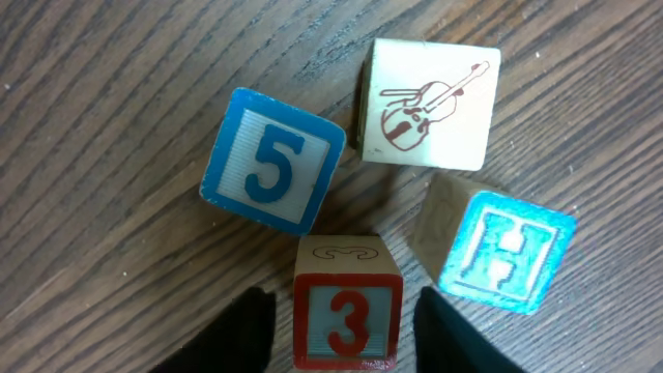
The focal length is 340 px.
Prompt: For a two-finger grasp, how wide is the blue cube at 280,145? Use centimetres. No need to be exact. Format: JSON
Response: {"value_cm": 3}

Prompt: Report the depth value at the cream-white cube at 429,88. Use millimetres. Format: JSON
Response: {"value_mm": 81}

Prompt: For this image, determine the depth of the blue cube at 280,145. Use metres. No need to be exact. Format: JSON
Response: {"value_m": 0.08}

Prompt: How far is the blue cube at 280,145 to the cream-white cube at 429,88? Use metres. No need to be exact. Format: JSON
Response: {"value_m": 0.04}

